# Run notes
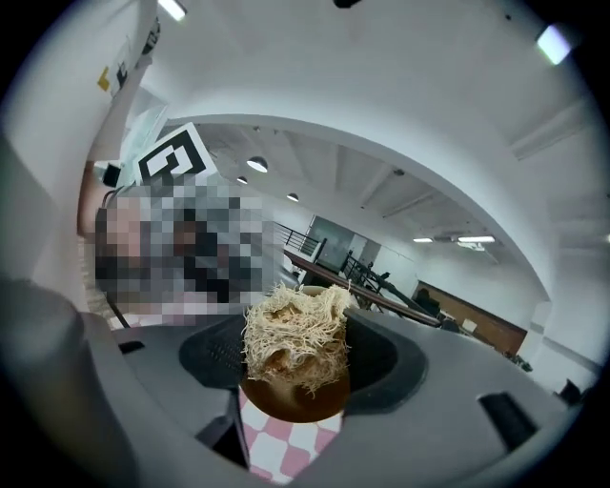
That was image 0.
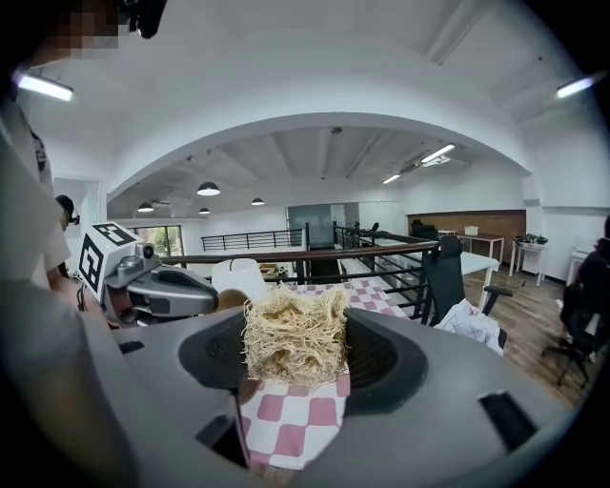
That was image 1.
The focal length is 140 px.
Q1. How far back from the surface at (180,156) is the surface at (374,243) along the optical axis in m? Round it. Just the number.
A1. 1.4

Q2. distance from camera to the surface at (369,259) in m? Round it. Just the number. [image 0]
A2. 6.4

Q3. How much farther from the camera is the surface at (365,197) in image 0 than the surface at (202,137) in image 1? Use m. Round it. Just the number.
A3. 4.5

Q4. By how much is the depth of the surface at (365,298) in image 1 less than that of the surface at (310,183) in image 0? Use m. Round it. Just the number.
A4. 5.8

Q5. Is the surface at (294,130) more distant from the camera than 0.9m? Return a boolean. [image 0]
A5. True

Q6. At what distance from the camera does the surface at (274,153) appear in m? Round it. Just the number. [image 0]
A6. 5.1

